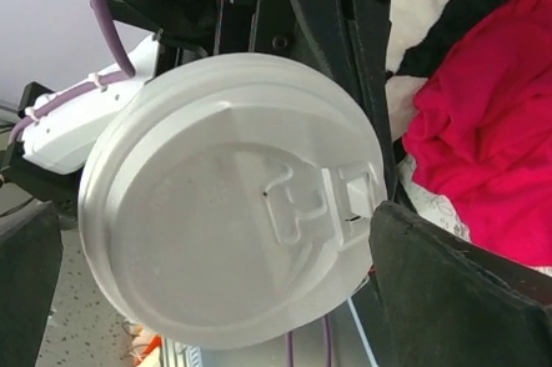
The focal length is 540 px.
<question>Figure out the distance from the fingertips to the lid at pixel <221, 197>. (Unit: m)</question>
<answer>0.003 metres.</answer>
